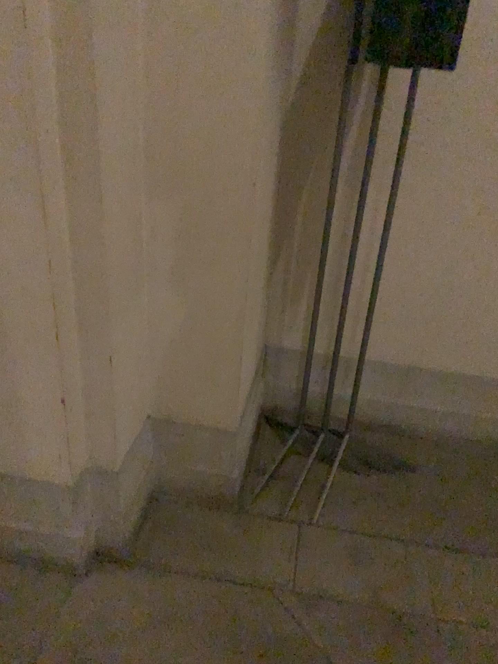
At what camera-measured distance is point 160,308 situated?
62.6 inches

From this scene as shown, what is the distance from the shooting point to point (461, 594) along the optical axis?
5.55 feet

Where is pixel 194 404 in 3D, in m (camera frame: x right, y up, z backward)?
(-0.17, -0.25, -1.75)

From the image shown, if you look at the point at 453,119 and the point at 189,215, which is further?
the point at 453,119

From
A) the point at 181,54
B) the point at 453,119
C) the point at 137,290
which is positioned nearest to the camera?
the point at 181,54

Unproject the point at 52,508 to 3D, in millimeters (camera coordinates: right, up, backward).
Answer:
(-560, -525, -1570)

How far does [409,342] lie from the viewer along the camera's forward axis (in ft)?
7.15

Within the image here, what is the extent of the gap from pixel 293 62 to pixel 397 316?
1.00m

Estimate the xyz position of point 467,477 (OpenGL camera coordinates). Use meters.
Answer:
(0.87, -0.60, -2.17)

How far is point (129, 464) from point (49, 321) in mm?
625

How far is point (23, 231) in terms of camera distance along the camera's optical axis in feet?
3.90

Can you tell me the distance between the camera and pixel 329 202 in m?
1.97

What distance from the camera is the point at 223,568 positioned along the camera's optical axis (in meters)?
1.72

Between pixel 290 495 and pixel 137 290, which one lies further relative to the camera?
pixel 290 495

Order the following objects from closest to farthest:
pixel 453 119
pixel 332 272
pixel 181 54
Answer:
pixel 181 54
pixel 453 119
pixel 332 272

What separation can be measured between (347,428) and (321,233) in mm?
751

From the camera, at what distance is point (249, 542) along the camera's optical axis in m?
1.81

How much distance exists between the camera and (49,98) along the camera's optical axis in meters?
1.10

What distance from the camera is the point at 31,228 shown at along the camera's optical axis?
1.19 m

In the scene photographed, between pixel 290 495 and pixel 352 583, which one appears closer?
pixel 352 583

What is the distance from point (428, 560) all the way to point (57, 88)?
5.66ft

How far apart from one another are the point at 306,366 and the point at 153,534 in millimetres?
831

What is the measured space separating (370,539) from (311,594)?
313 mm
